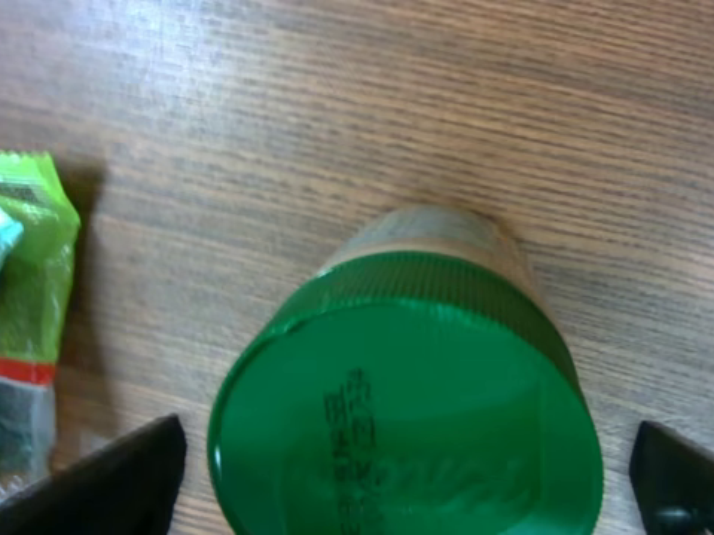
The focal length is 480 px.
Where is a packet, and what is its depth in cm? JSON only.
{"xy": [3, 179], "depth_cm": 15.1}
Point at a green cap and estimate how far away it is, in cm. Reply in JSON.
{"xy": [403, 425], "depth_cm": 7.3}
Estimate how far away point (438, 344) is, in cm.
6.9
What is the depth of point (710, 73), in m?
0.130
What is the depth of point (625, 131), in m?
0.137
